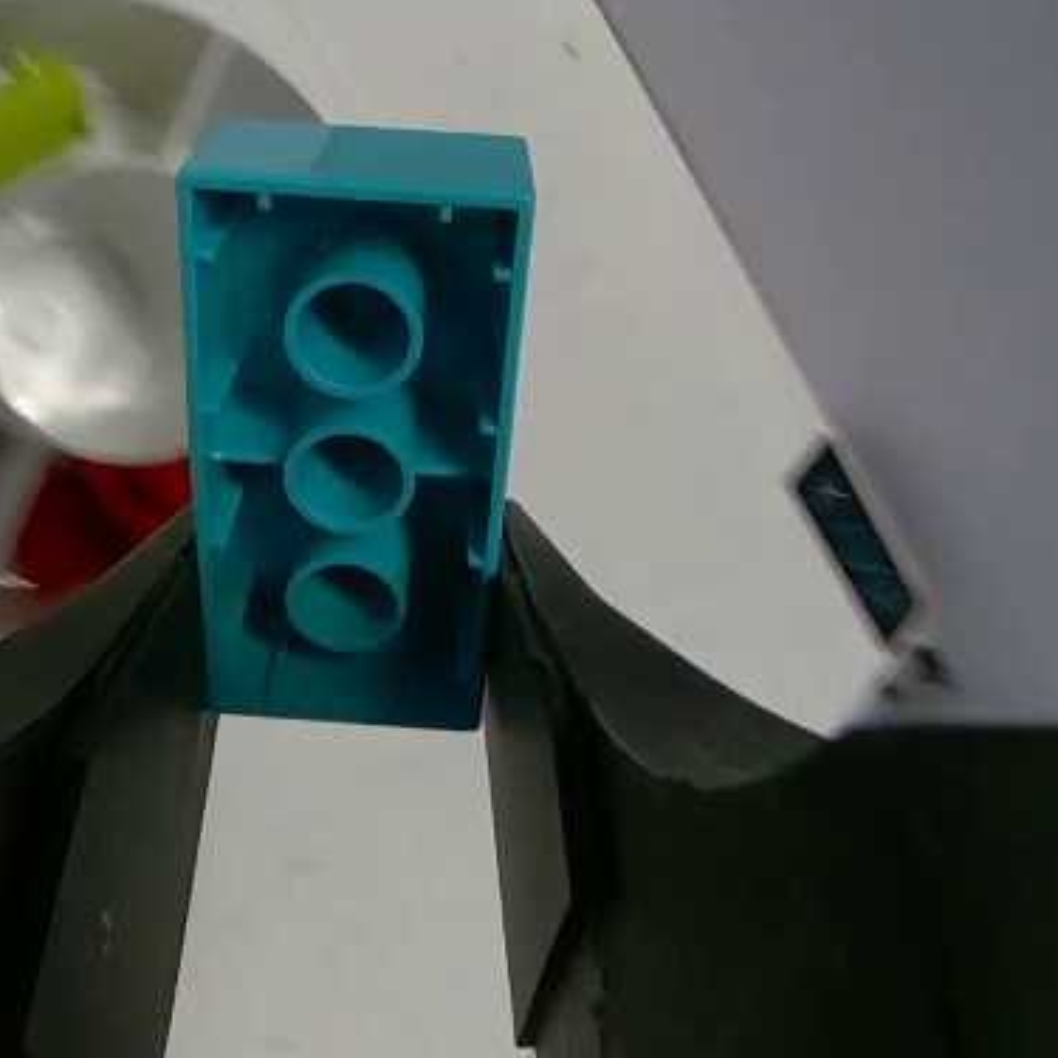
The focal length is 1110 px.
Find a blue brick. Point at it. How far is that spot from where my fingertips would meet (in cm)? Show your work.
Where the fingertips would meet: pixel (354, 520), depth ≈ 14.9 cm
Blue brick: pixel (354, 255), depth ≈ 10.0 cm
Forward = object depth - fingertip depth = 10.0 - 14.9 = -4.9 cm
Right of the fingertips ≈ 0.2 cm
Down from the fingertips ≈ -2.9 cm
Straight-line distance = sqrt(forward^2 + right^2 + down^2) = sqrt((-4.9)^2 + 0.2^2 + (-2.9)^2) = 5.7 cm
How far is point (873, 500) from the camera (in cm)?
50.9
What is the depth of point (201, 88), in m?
0.257
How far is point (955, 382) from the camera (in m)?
0.429
